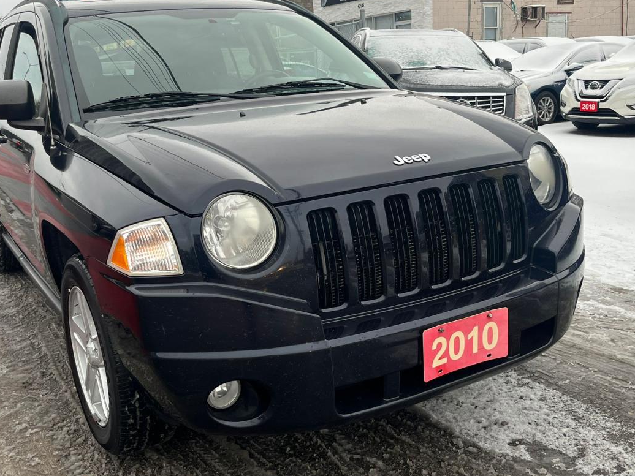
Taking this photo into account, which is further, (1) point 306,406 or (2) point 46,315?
(2) point 46,315

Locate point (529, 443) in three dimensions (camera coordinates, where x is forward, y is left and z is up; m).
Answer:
(2.54, -0.77, -0.74)

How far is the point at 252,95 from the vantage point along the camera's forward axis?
3079 millimetres

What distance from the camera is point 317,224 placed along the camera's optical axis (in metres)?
2.08

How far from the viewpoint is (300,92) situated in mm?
3166

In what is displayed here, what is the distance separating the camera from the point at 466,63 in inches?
368

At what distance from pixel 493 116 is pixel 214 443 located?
170 centimetres

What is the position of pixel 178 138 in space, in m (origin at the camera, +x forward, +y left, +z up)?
(2.40, 0.48, 0.35)

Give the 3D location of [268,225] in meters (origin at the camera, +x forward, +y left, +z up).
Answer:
(2.07, 0.15, 0.04)

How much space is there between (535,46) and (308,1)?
1046 inches

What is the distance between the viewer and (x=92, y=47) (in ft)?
10.1

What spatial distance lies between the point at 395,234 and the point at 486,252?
37 cm

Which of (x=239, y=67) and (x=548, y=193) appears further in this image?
(x=239, y=67)

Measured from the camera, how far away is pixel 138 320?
2.00 meters

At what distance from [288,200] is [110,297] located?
625mm

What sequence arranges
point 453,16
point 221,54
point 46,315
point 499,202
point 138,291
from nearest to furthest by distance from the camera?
point 138,291 < point 499,202 < point 221,54 < point 46,315 < point 453,16

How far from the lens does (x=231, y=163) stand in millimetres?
2178

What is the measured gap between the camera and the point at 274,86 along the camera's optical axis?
322 cm

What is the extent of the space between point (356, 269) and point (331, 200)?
22 centimetres

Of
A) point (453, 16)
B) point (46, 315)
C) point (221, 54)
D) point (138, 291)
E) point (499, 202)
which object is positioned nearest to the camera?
point (138, 291)

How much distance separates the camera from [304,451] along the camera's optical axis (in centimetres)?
256

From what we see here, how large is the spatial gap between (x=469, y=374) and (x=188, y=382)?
0.92 m

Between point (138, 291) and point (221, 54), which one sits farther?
point (221, 54)
